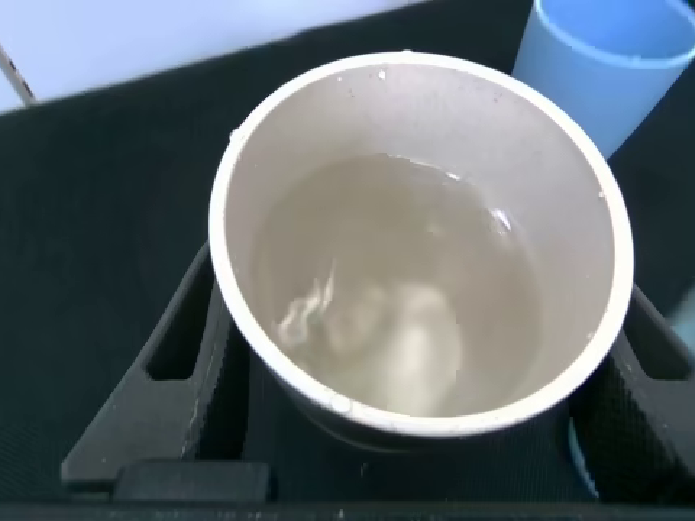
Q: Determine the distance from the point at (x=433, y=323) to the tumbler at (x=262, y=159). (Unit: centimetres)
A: approx 7.0 cm
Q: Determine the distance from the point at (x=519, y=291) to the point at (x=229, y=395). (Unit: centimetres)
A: approx 7.4 cm
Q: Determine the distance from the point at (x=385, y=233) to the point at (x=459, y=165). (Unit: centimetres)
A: approx 2.9 cm
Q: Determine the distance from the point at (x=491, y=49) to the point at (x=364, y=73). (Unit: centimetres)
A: approx 30.0 cm
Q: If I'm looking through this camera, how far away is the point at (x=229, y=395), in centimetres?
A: It's about 8.4 cm away.
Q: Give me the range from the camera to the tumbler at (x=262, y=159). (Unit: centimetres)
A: It's about 9.7 cm away.
